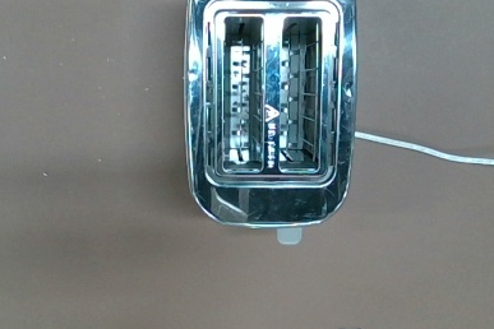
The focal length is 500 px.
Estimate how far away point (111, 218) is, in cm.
64.7
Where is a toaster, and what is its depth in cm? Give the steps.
Location: (269, 91)
Endpoints: (185, 90), (355, 90)
Apparent size = 355 - 185 = 170 px
True size ≈ 15.3 cm
Distance from the camera = focal length · true size / apparent size = 500 · 15.3 / 170 = 45.0 cm
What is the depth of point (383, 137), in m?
0.632
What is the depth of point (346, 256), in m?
0.654
